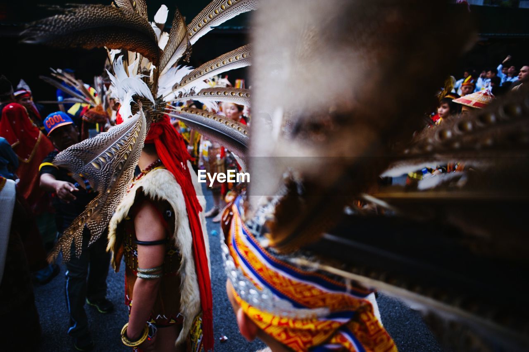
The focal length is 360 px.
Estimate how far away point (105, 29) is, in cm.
99.9
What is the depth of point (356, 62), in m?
0.586
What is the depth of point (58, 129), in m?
1.976
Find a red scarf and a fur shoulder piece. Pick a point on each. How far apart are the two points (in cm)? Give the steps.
Red scarf: pixel (181, 174), depth ≈ 136.2 cm
Fur shoulder piece: pixel (181, 235), depth ≈ 125.5 cm
Gap across the image ≈ 21.3 cm
Depth gap = 136.2 - 125.5 = 10.7 cm
Distance = √(gap across the image² + depth gap²) = √(21.3² + 10.7²) = 23.8 cm
